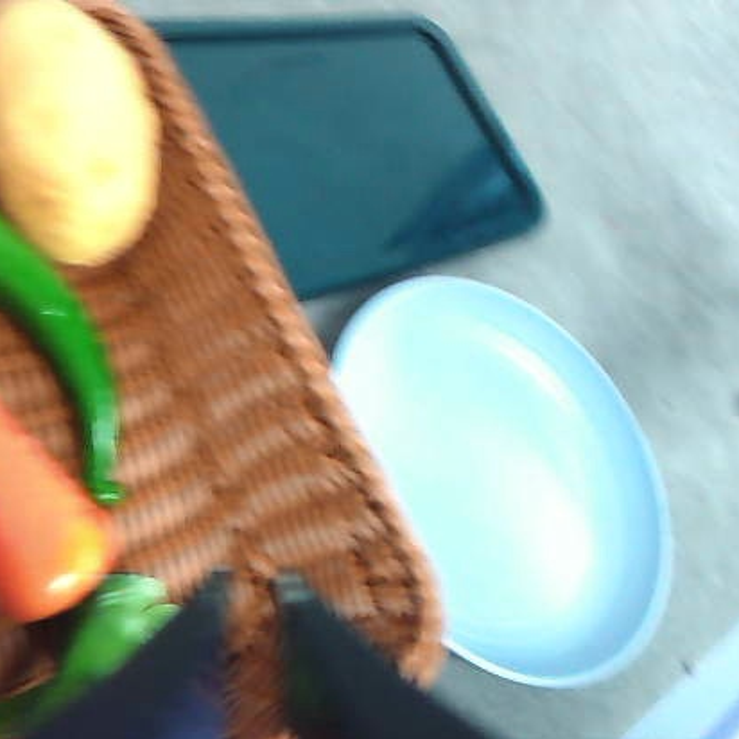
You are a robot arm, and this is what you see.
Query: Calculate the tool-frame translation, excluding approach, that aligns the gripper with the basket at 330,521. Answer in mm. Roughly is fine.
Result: Go 28 mm to the right and 63 mm down.
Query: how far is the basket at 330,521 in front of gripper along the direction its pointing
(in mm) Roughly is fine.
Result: 152 mm along the approach axis.
